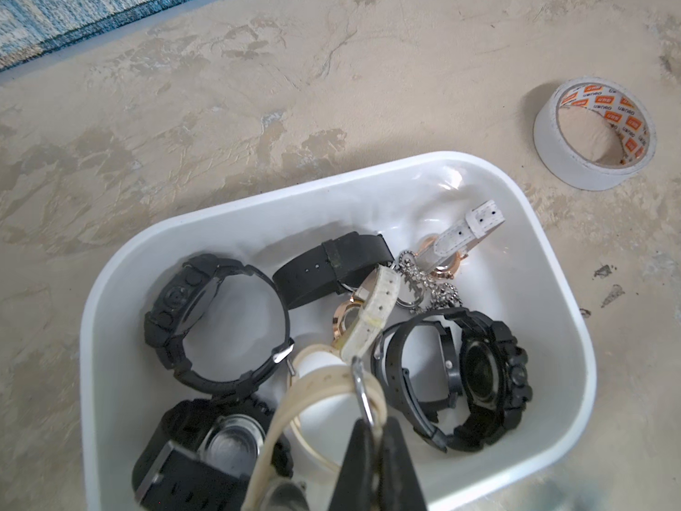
Query: If the white tape roll gets picked up only if it is not farther from the camera than the cream watch, does the white tape roll get picked up?
(A) yes
(B) no
Result: (B)
Query: Pulled directly away from the camera, would the white tape roll lead the way ahead of the cream watch?
(A) no
(B) yes
Result: (B)
Query: Which would a vertical shutter slit moving right-to-left across the frame expose first, the cream watch or the white tape roll?
(A) the cream watch
(B) the white tape roll
Result: (B)
Query: Which is horizontally closer to the image's left edge, the white tape roll or the cream watch?
(A) the white tape roll
(B) the cream watch
Result: (B)
